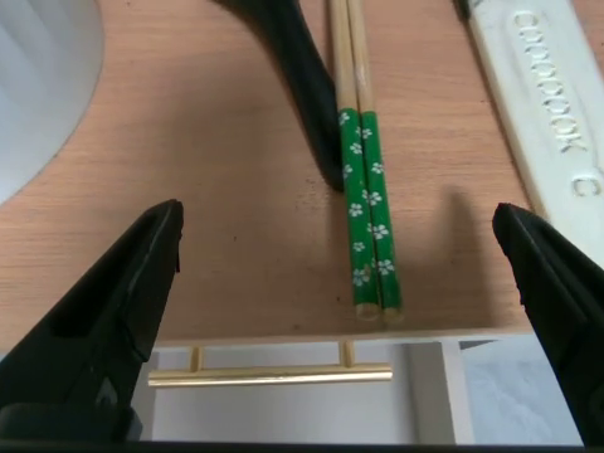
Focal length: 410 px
the spot at (x=39, y=402) vs the black utensil seen at (x=293, y=77) nearer camera: The spot at (x=39, y=402).
the white-sheathed knife seen at (x=558, y=125) depth estimate: 14.2 centimeters.
the spot at (x=535, y=300) depth from viewpoint: 9.8 centimeters.
spatial distance the white-sheathed knife seen at (x=558, y=125) to the black utensil seen at (x=293, y=77): 9.5 centimeters.
the spot at (x=206, y=132) vs the spot at (x=588, y=242) farther: The spot at (x=206, y=132).
